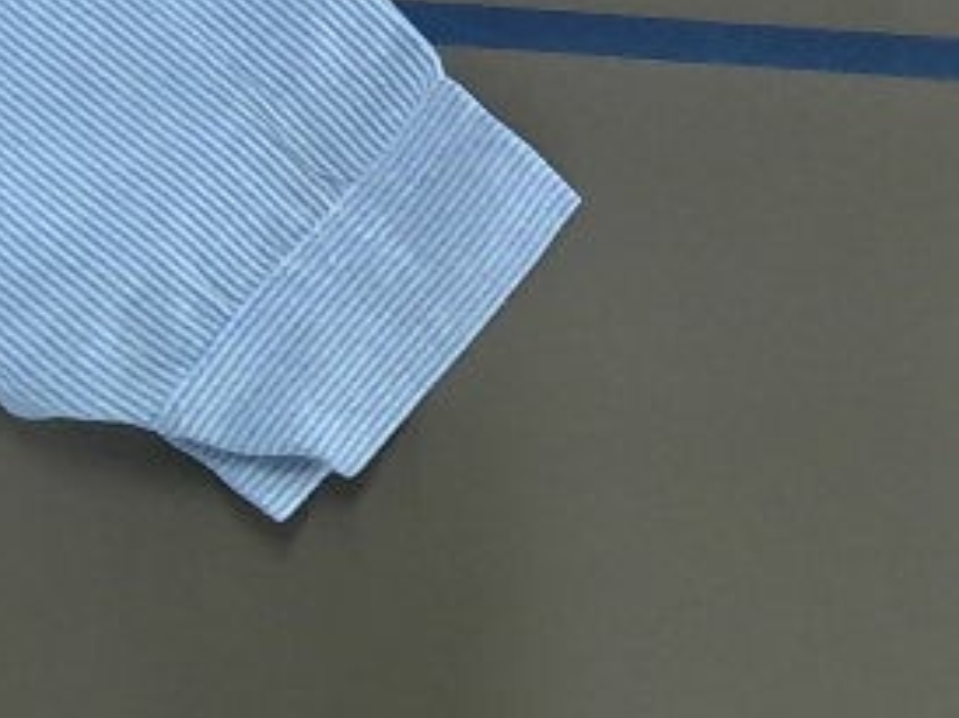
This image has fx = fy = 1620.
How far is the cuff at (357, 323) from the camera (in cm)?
37.2
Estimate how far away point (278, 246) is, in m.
0.372
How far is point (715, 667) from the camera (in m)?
0.371
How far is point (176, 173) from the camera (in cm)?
37.6
